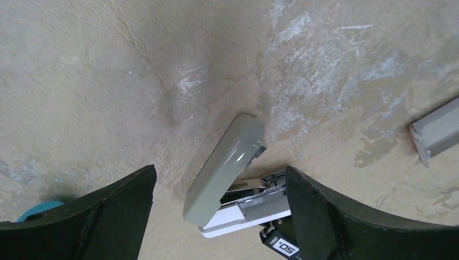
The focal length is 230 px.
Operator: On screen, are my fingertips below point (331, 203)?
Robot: No.
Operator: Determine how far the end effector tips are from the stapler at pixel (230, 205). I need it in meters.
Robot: 0.054 m from the fingertips.
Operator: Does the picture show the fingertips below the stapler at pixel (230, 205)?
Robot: No.
